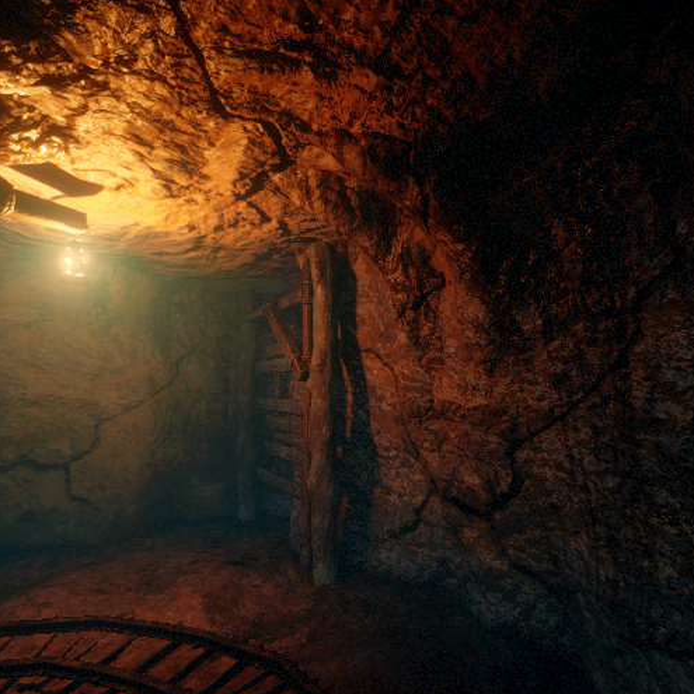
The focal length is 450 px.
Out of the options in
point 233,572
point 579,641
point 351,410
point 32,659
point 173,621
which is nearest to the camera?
point 579,641

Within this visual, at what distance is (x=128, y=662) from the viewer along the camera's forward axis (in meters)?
4.11

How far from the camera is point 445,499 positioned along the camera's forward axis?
16.2ft

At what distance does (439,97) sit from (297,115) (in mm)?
1003

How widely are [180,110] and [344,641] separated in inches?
196

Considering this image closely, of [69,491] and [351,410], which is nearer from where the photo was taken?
[351,410]

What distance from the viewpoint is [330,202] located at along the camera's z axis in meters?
4.49

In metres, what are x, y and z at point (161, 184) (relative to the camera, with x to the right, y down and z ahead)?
(-1.80, -1.58, 4.65)

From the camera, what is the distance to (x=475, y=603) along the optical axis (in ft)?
15.7

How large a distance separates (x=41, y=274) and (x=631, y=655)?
8968 millimetres

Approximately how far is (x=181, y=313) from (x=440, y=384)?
19.7 feet

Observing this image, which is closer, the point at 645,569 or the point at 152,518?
the point at 645,569

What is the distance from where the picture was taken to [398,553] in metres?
5.79

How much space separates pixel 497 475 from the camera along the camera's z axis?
166 inches

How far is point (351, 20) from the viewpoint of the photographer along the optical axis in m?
2.44

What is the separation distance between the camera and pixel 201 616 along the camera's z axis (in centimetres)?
489

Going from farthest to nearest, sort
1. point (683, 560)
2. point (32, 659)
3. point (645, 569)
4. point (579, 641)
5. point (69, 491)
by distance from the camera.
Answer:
point (69, 491)
point (32, 659)
point (579, 641)
point (645, 569)
point (683, 560)

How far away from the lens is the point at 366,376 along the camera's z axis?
632 cm

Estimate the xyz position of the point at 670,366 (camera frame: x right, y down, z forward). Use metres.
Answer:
(2.21, 0.14, 2.90)

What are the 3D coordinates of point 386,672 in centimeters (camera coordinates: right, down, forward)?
(35, 290, 383)

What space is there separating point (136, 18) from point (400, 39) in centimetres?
136

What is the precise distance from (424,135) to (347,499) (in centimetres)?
506

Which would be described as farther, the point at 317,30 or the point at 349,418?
the point at 349,418
